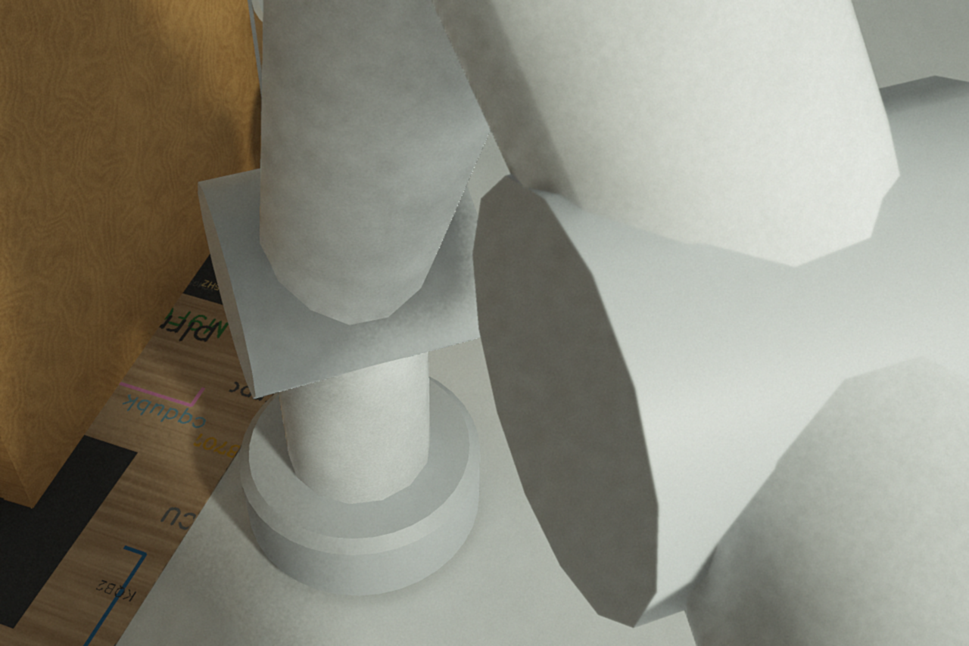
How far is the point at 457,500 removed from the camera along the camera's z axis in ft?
1.387

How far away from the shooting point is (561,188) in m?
0.155

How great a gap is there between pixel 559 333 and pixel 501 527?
30.0cm

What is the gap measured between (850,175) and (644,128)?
2.8cm

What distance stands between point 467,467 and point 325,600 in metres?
0.071

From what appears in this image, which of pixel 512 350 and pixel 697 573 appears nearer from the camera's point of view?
pixel 697 573

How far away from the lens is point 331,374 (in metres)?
0.355

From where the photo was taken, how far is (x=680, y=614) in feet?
1.410

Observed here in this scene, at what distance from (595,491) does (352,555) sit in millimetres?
256

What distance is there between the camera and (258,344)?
33.3 centimetres

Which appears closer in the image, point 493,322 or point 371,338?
point 493,322

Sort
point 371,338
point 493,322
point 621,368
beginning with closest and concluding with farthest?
point 621,368 → point 493,322 → point 371,338

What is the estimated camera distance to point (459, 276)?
34.6cm

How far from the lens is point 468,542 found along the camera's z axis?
0.449m

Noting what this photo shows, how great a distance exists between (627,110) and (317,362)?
21.7 cm

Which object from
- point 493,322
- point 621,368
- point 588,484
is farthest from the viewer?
point 493,322

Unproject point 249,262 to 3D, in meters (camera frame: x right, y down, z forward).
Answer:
(-0.065, -0.017, 0.328)

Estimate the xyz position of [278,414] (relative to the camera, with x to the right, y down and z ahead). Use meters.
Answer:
(-0.077, 0.034, 0.445)

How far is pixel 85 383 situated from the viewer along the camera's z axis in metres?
0.470

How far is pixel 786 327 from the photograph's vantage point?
148 mm

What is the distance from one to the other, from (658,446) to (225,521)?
0.338 m

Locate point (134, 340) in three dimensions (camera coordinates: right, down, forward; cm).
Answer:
(-14.7, 0.7, 50.1)
